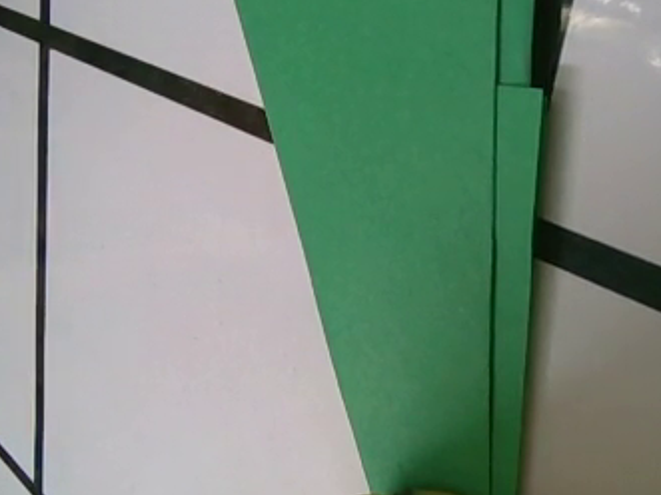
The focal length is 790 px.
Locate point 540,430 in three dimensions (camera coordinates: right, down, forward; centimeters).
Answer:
(2.2, 1.9, 8.0)

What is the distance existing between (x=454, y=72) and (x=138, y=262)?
0.238 ft

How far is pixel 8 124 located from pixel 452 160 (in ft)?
0.36

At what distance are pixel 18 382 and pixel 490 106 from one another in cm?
13.7

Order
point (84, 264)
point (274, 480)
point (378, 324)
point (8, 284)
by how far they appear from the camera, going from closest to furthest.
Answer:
1. point (378, 324)
2. point (274, 480)
3. point (84, 264)
4. point (8, 284)

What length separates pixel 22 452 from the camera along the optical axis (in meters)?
0.18

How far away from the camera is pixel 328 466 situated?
0.11m

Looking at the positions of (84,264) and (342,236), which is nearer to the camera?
(342,236)

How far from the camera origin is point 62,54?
139 millimetres

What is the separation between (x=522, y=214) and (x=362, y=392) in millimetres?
32

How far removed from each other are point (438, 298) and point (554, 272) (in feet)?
0.05

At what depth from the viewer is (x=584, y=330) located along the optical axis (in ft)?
0.24

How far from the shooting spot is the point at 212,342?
0.396 feet

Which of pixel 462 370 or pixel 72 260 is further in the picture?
pixel 72 260

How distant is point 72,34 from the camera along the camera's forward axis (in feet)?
0.45

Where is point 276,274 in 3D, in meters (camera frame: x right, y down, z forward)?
(-0.007, 0.004, 0.107)

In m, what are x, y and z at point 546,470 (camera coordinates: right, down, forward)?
(0.022, 0.023, 0.080)

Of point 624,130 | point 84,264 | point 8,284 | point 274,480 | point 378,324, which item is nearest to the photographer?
point 624,130

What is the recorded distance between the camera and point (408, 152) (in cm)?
8.4

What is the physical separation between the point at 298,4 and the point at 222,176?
0.097 ft

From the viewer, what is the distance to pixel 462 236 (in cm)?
8.1

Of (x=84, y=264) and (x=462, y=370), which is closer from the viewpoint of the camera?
(x=462, y=370)

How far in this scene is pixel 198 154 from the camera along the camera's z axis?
11.5cm
